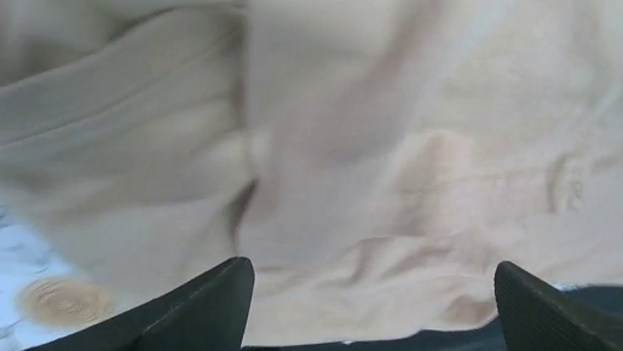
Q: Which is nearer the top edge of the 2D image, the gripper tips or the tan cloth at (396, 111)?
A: the tan cloth at (396, 111)
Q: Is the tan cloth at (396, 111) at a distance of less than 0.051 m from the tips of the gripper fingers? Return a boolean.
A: false
